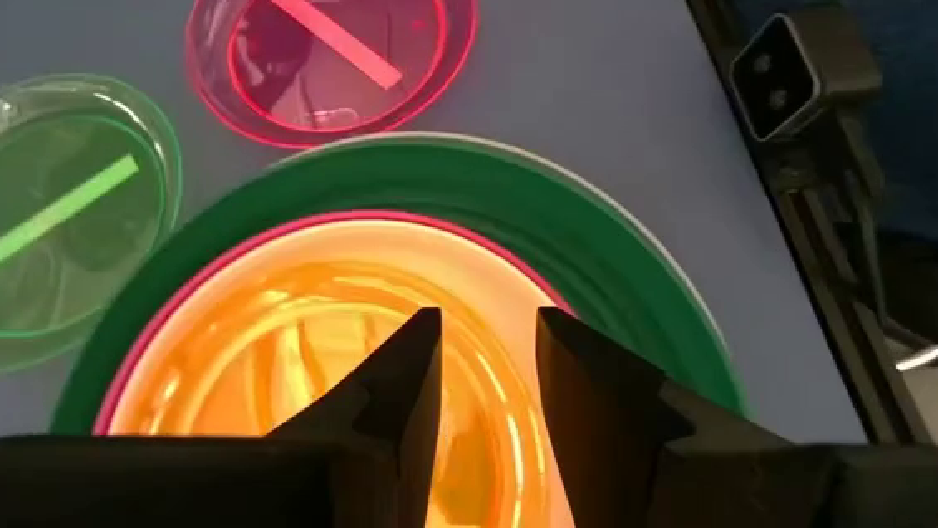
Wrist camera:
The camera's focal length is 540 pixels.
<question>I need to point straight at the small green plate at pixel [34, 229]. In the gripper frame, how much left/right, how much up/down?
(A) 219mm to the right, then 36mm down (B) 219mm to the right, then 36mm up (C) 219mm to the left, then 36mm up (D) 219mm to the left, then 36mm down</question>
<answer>D</answer>
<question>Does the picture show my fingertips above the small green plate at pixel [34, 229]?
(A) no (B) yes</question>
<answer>A</answer>
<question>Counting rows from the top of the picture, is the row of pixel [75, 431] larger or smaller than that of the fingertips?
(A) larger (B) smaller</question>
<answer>A</answer>
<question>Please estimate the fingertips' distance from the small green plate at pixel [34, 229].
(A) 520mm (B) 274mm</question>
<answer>B</answer>
